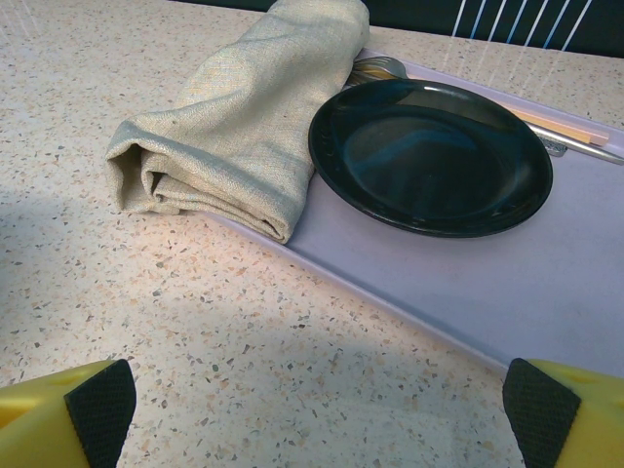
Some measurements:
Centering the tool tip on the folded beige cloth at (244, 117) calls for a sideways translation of 46 mm to the left.
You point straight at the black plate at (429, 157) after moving 73 mm to the right and 10 mm up.
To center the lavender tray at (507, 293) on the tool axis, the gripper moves 98 mm to the right and 40 mm down.
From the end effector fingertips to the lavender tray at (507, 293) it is 142 mm.
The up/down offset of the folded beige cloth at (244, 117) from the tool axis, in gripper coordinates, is 34 mm up.
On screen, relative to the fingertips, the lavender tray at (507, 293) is higher.
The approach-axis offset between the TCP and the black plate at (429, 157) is 178 mm.
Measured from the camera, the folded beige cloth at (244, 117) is 239 mm away.
